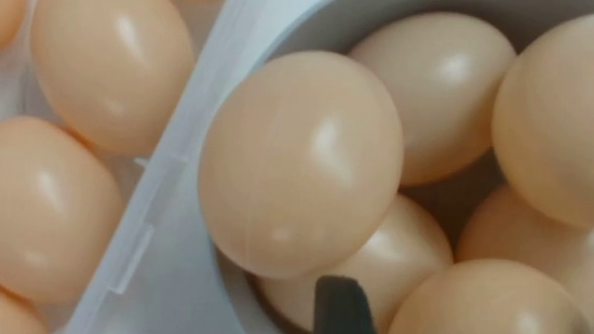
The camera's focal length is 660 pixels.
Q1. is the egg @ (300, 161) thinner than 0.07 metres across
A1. Yes.

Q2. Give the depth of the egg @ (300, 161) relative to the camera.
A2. Approx. 0.131 metres.

